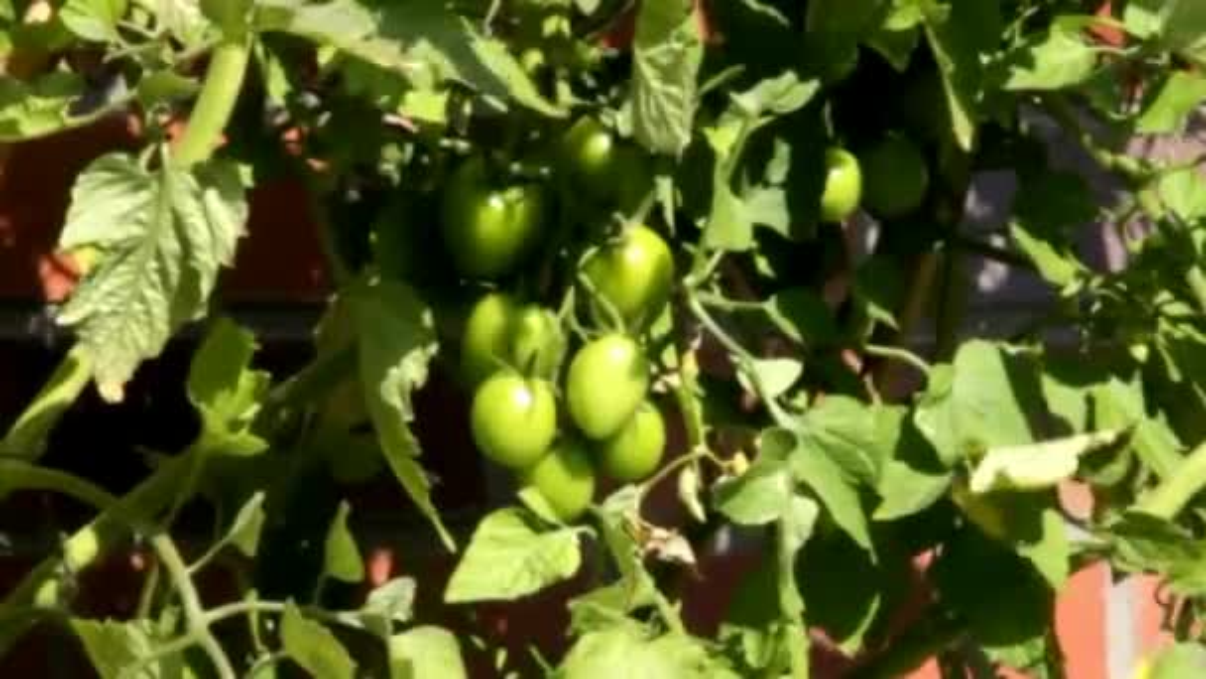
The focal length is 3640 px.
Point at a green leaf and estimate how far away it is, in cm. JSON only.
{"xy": [395, 378], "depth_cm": 121.6}
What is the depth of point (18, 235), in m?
1.580
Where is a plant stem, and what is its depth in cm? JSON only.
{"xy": [740, 360], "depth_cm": 128.7}
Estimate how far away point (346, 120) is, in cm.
130.6
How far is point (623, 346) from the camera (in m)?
1.240
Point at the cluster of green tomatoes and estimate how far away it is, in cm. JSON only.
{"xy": [530, 338], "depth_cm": 125.1}
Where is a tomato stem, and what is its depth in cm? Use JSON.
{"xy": [215, 102], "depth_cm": 116.6}
